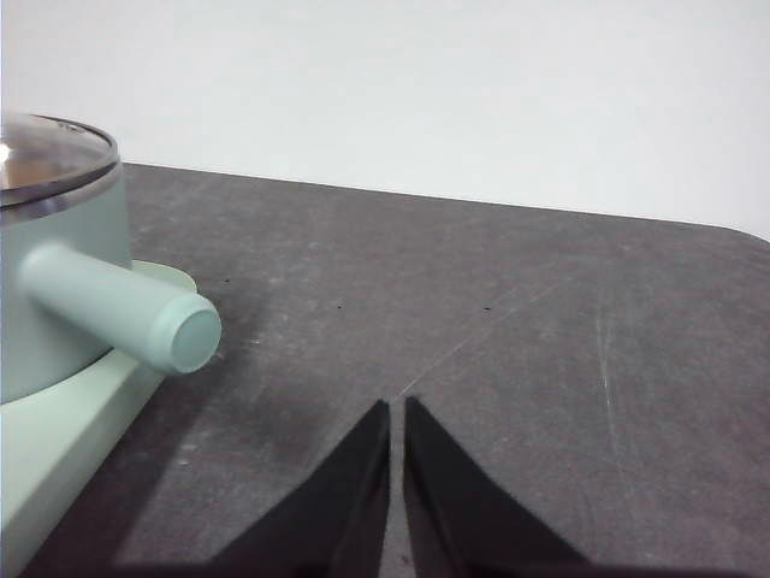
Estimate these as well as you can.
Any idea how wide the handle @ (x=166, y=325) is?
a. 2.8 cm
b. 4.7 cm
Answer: a. 2.8 cm
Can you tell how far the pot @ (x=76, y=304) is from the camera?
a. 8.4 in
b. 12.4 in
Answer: a. 8.4 in
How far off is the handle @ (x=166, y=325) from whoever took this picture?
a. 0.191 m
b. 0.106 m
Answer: a. 0.191 m
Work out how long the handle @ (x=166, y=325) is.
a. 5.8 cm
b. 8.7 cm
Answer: b. 8.7 cm
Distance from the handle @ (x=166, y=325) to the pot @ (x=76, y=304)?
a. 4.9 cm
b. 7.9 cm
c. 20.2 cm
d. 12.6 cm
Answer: a. 4.9 cm
